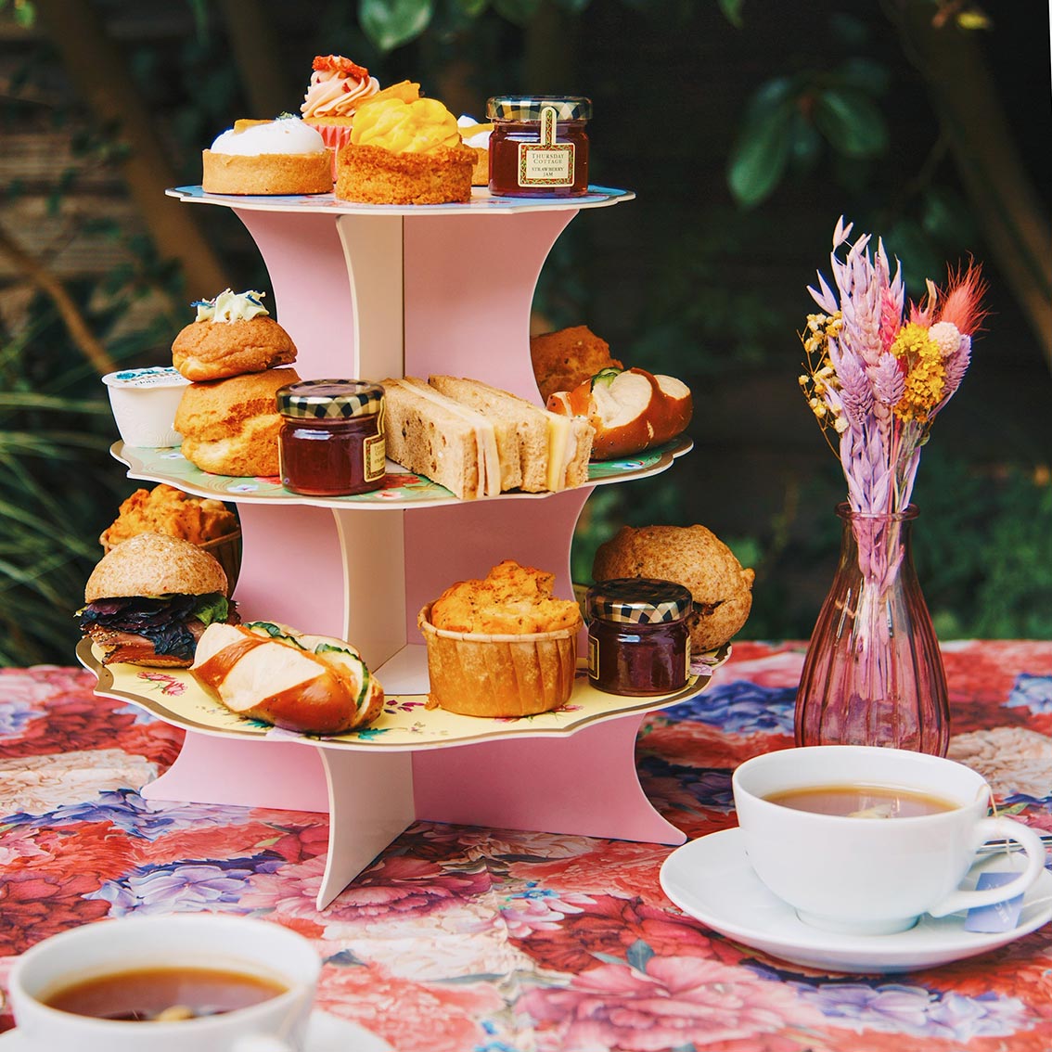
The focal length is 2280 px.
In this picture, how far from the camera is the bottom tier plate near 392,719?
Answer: About 98.8cm.
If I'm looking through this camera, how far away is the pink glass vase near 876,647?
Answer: About 101.6cm.
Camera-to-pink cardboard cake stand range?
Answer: About 109.1cm.
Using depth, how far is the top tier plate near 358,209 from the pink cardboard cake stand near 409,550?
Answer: About 19.0cm.
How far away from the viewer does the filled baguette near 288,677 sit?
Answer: About 95.2cm.
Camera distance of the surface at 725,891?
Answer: About 92.1cm.
